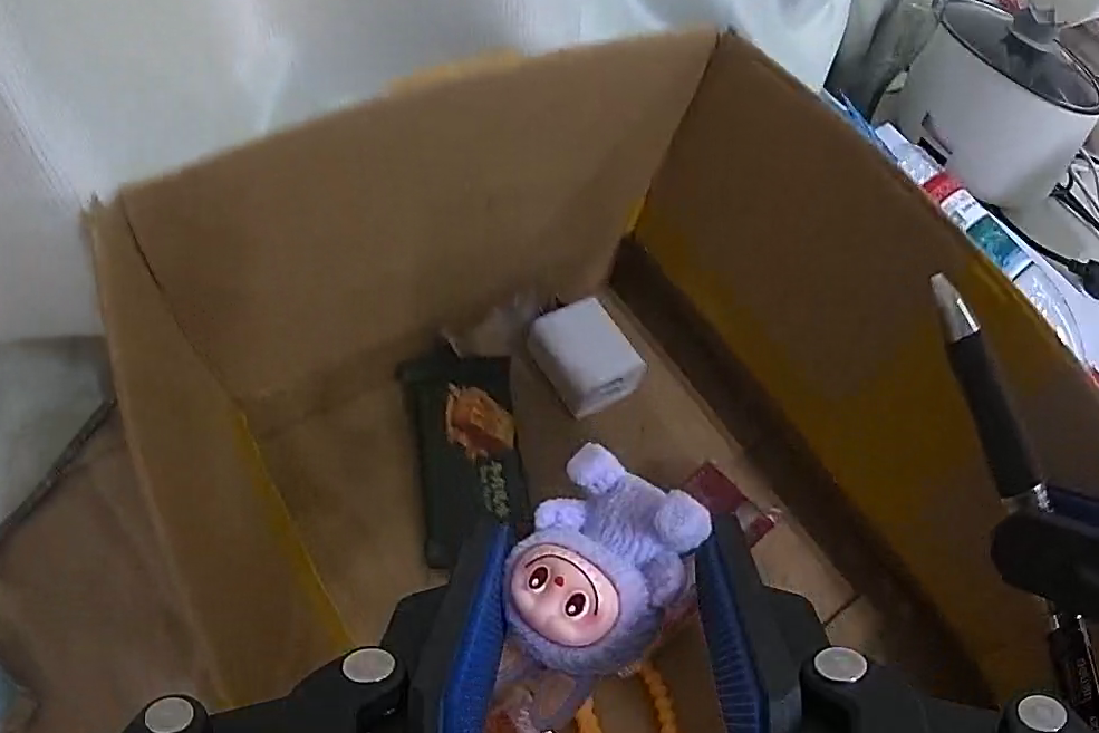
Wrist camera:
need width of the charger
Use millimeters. It measures about 41 millimeters.
